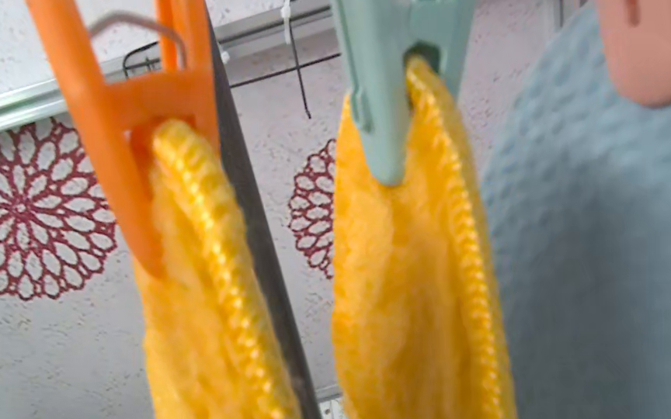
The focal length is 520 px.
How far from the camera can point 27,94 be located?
47.6 centimetres

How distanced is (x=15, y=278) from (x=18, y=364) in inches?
4.28

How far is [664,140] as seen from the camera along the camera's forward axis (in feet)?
0.361

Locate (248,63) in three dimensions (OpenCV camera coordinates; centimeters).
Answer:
(-8.8, -13.0, 51.5)

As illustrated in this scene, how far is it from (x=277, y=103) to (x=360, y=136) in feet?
1.499

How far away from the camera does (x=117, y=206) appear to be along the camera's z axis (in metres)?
0.072

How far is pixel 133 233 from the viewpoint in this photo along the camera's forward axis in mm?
73

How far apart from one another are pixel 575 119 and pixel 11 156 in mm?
555

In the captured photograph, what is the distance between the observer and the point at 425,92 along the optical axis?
0.098 meters

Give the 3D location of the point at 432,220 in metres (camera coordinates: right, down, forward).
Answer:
(0.017, 0.002, 0.097)

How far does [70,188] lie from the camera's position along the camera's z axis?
0.535 m

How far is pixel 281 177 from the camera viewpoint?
0.575 m

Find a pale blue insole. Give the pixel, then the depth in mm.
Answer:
(665,294), 113 mm

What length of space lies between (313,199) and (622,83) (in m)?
0.486

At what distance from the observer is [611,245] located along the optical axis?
4.75 inches
